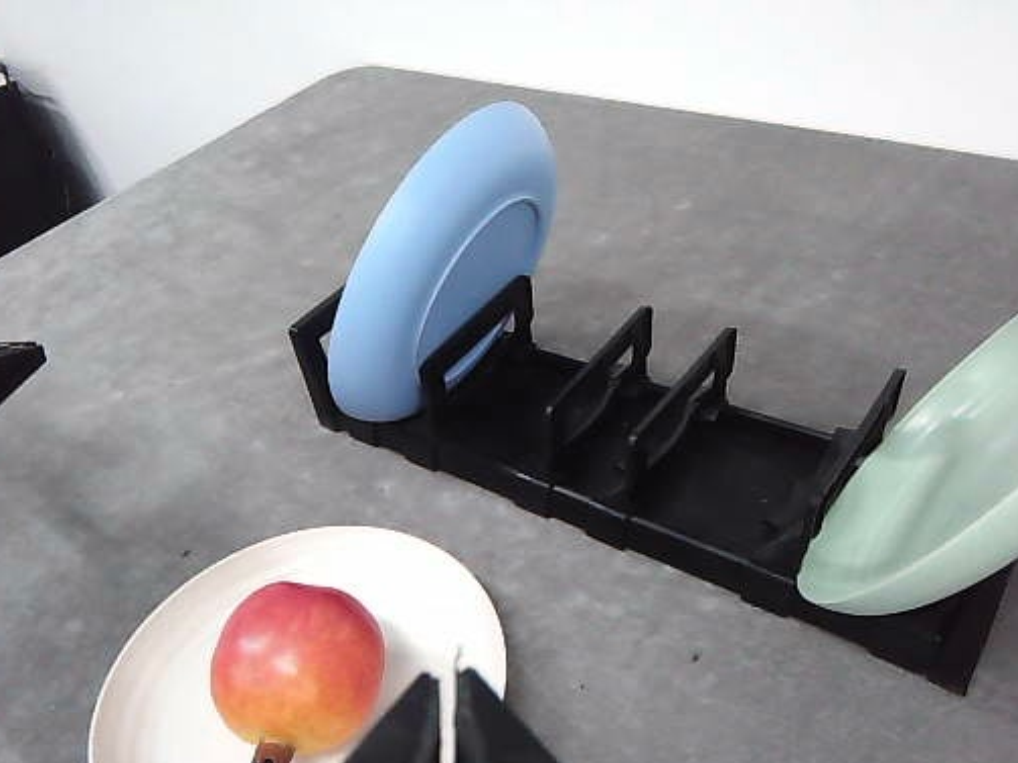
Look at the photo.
Tell me how wide the fruit is. (in m) A rough figure will do. Reply in plain English.
Answer: Maybe 0.08 m.
Tell me the distance from the camera to the black rack at (672, 474). (in m) A rough figure will do. Reply in plain English.
Answer: It's roughly 0.52 m from the lens.
Work out how far the pale green plate is from the camera's viewpoint. (in m) A rough figure will do. Reply in plain English.
Answer: 0.43 m from the camera.
